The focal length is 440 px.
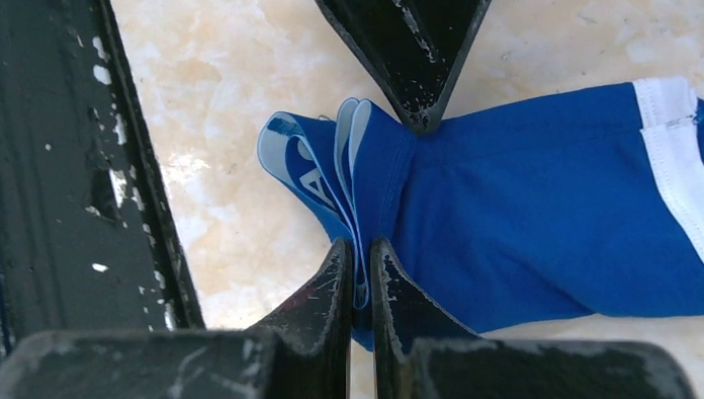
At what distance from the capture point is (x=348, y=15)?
14.9cm

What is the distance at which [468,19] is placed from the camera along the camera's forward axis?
146mm

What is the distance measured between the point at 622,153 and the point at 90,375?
0.211m

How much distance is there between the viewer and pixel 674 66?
0.696 ft

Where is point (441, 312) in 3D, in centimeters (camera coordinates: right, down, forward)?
(1.8, 2.2, 8.6)

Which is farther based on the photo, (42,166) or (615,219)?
(42,166)

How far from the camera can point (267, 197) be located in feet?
0.656

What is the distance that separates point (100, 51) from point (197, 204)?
3.85 inches

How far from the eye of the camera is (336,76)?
21.6 centimetres

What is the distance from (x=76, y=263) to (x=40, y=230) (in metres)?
0.023

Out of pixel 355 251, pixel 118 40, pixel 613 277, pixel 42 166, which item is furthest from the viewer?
pixel 118 40

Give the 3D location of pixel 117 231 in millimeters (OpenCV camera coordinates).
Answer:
(-102, 14, 196)

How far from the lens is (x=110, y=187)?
203 mm

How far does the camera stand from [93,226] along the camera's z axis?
7.75 inches

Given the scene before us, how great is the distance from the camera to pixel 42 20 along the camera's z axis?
227mm

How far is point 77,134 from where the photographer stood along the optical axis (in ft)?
0.687

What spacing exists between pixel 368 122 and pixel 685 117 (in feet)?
0.478

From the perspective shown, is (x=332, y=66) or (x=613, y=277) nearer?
(x=613, y=277)

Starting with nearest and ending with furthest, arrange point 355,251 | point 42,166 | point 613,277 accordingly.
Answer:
point 355,251
point 613,277
point 42,166

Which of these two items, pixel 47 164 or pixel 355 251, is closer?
pixel 355 251

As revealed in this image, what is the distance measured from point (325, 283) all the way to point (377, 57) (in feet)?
0.312

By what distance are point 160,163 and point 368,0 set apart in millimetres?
123

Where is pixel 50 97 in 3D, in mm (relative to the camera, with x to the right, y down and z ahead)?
(-144, -49, 215)
